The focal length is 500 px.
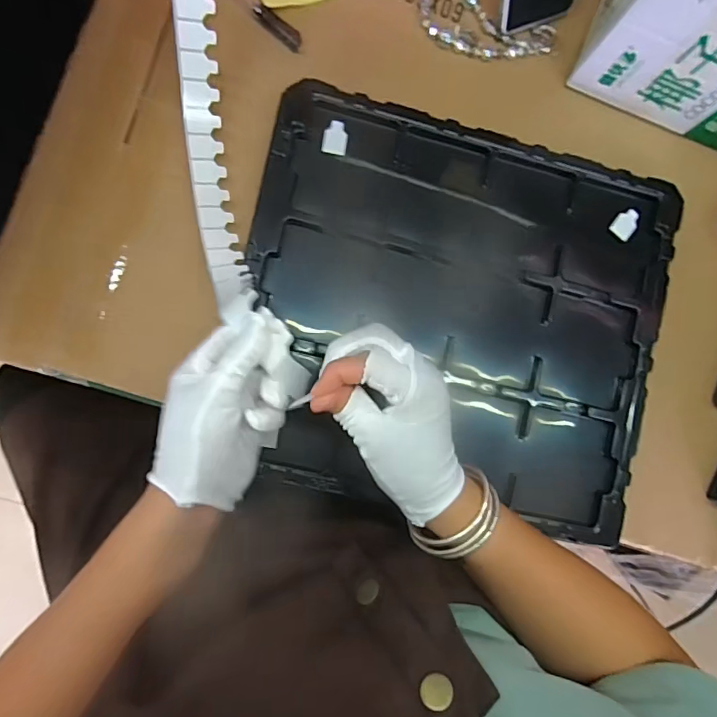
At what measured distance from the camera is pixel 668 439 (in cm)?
51.2

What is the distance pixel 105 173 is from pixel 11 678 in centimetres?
38.8

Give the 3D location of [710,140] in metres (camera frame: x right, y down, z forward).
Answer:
(0.349, -0.214, 0.503)

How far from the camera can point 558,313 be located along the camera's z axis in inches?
17.69

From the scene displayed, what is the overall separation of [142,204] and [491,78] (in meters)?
0.345

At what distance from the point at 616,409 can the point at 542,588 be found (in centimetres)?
18.7

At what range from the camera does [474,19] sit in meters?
0.485

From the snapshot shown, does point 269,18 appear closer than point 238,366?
No

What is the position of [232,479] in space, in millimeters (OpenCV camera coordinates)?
(-83, 81, 331)

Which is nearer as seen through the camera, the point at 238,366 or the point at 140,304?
the point at 238,366

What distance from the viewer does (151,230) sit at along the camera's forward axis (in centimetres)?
46.2

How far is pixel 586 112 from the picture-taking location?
507 mm

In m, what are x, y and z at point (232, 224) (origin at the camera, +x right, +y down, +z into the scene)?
(-0.108, -0.116, 0.443)

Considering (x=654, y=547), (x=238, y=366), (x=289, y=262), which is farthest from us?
(x=654, y=547)

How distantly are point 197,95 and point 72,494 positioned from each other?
15.44 inches

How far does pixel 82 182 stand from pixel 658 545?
645 mm

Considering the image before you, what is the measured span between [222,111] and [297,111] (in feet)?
0.213

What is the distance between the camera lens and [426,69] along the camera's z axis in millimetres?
473

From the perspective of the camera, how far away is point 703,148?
518 mm

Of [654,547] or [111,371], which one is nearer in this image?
[111,371]

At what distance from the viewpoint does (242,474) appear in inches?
13.42

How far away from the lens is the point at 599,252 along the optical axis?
46.4 cm

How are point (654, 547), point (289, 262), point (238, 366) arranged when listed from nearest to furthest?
point (238, 366) → point (289, 262) → point (654, 547)
